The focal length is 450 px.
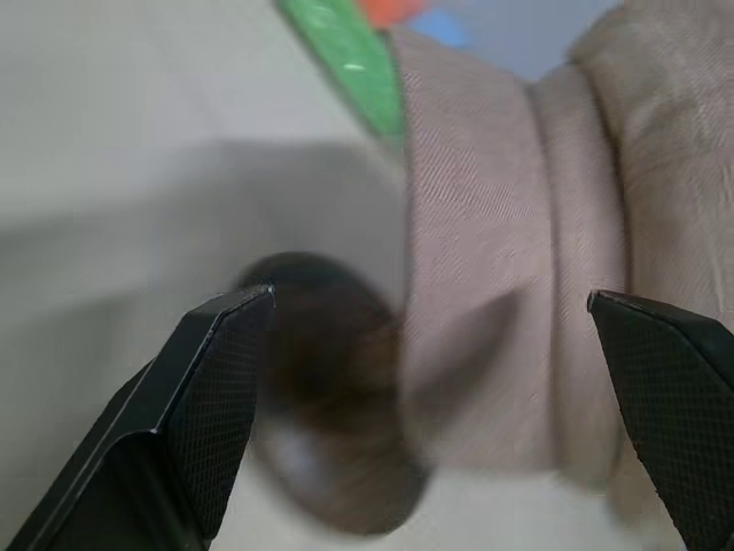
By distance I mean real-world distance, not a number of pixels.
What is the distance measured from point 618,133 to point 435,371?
87 millimetres

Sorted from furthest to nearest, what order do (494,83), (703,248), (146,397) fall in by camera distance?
(494,83) → (703,248) → (146,397)

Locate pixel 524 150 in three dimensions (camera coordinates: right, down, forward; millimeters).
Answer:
(49, -36, 133)

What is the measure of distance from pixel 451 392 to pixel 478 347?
14 millimetres

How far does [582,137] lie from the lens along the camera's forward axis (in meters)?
0.134

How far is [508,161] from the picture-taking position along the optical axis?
129 millimetres

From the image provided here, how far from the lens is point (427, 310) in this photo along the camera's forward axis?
0.115 meters

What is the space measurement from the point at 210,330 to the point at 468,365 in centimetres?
7.1

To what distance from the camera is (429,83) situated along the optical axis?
0.129 metres

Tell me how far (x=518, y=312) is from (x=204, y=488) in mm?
87

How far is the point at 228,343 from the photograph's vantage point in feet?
0.251

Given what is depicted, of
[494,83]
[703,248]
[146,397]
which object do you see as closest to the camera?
[146,397]

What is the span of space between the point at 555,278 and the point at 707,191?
4.0 cm

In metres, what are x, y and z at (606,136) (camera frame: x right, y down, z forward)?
(0.074, -0.041, 0.134)

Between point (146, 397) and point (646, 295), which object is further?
point (646, 295)

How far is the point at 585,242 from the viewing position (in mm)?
123

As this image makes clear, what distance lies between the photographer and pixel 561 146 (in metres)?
0.134

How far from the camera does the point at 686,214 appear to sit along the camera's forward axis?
108 millimetres

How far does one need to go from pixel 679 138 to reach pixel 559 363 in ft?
0.211

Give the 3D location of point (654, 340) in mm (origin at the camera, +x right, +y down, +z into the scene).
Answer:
(52, 12, 79)

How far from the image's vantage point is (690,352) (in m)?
0.070

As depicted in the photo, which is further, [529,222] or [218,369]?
[529,222]

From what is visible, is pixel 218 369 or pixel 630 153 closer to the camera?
pixel 218 369
